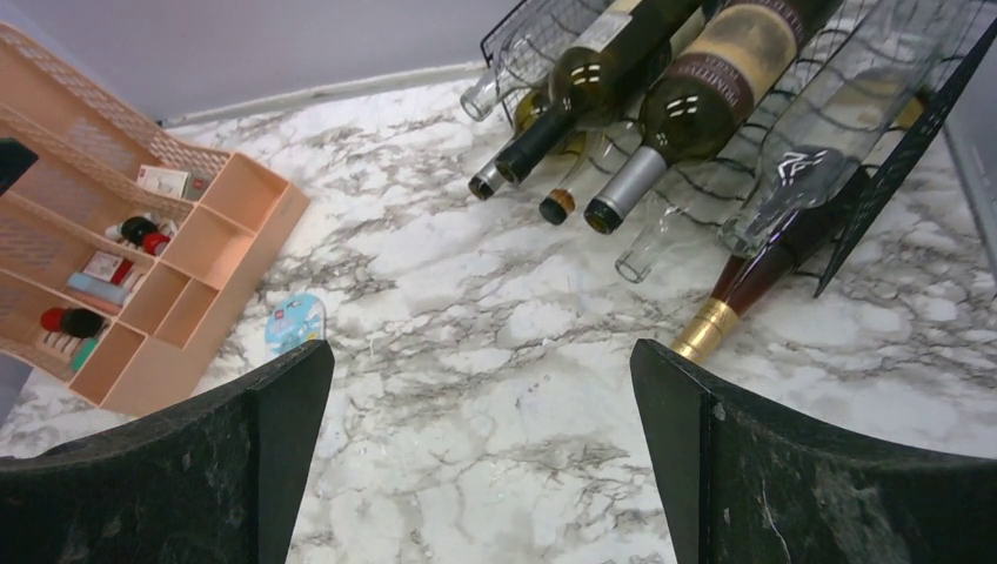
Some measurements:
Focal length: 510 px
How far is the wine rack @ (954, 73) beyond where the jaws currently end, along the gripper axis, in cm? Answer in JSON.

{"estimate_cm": 28.1}

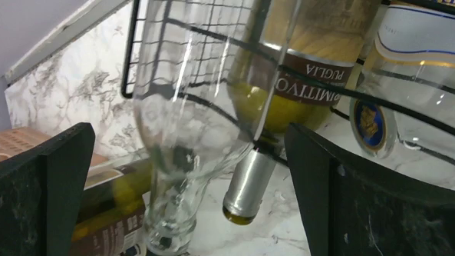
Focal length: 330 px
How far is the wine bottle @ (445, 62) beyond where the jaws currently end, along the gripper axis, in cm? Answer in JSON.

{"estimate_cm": 1.1}

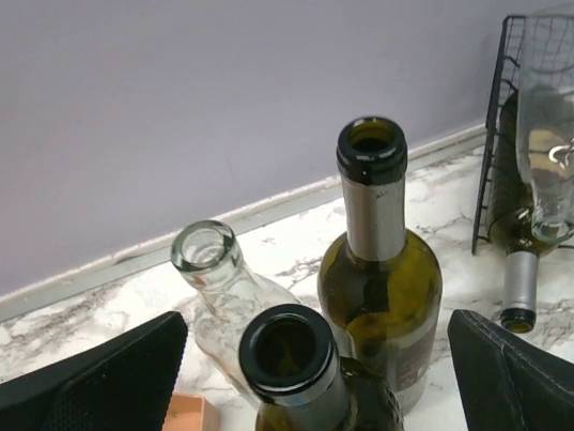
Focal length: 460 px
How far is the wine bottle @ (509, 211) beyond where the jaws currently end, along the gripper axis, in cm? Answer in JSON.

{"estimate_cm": 23.3}

